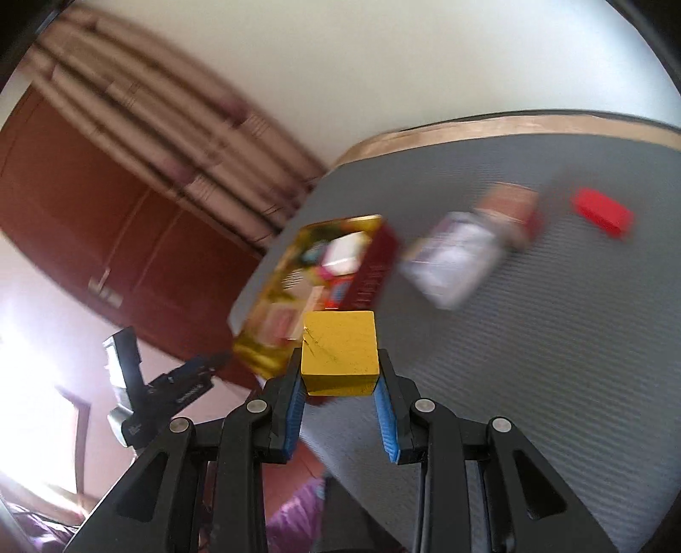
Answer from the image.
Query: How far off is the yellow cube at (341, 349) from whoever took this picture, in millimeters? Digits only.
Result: 102
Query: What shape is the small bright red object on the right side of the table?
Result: It is a rectangular block.
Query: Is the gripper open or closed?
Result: Closed around an object.
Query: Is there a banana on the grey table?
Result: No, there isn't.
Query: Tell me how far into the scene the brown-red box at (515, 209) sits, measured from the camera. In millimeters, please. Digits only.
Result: 175
